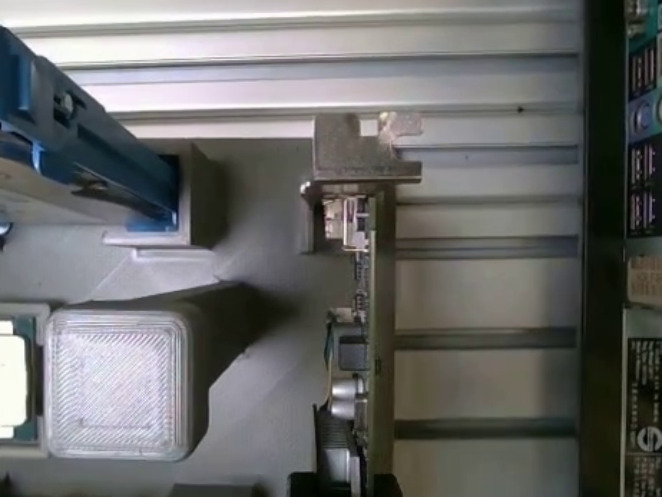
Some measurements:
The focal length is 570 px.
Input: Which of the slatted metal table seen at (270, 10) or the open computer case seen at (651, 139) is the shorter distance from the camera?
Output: The open computer case
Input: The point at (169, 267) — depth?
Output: ~240 millimetres
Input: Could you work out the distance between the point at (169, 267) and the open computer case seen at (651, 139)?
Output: ~195 millimetres
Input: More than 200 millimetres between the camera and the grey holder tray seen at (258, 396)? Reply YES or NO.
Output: YES
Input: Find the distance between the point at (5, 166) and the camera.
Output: ~119 millimetres
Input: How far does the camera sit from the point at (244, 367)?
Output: ~239 millimetres
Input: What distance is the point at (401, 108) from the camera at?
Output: ~251 millimetres
